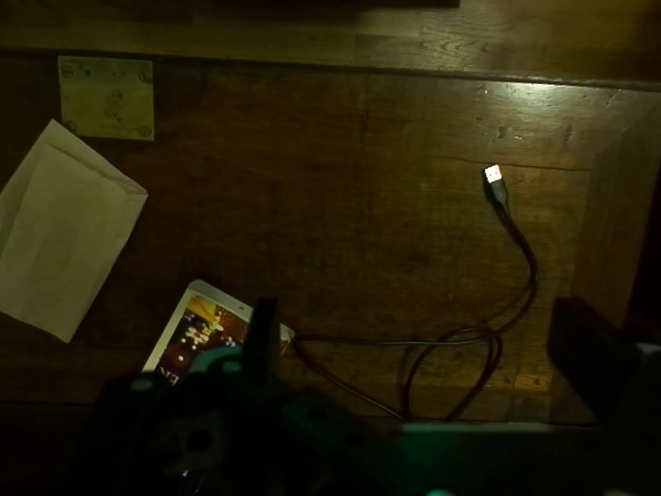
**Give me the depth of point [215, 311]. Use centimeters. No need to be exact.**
Around 45 centimeters

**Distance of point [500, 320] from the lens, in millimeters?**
Around 487 millimeters

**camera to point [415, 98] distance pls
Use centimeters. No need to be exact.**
Around 43 centimeters

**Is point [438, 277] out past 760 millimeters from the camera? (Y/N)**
N

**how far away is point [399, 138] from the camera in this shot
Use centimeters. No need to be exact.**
Around 44 centimeters

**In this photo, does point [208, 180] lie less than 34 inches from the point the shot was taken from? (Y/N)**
Y

